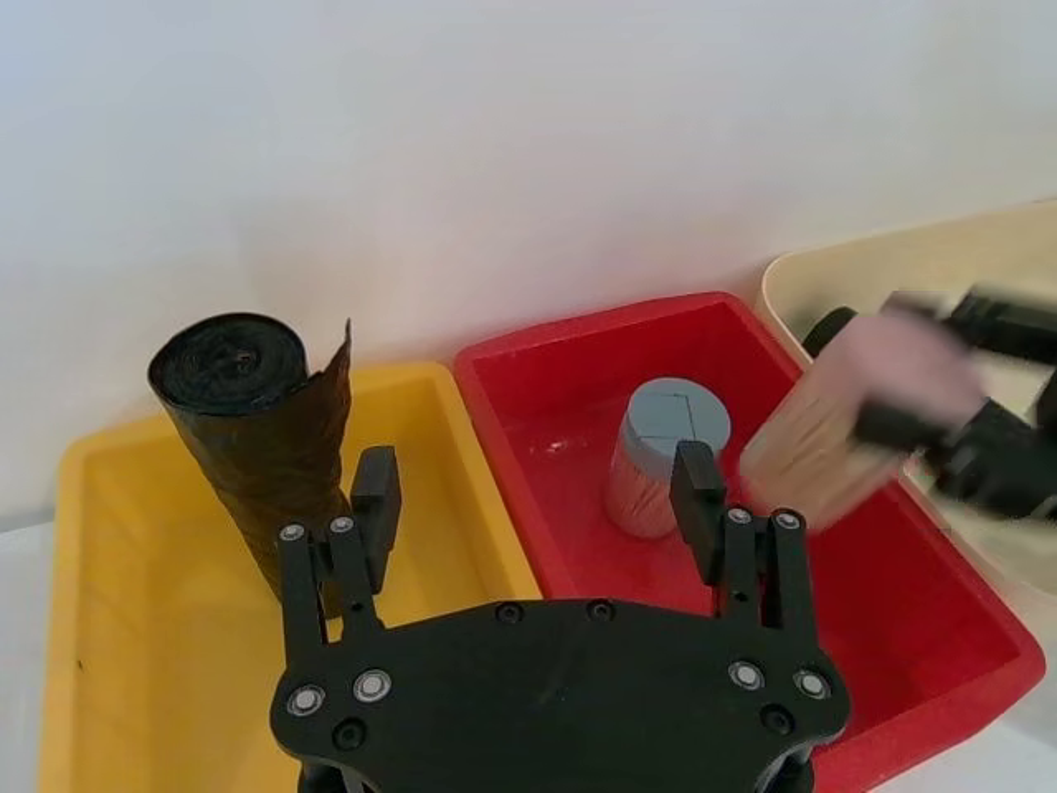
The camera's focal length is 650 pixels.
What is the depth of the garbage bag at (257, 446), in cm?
21.9
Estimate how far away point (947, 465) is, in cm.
21.5
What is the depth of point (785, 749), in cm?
9.1
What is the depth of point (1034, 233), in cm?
50.9
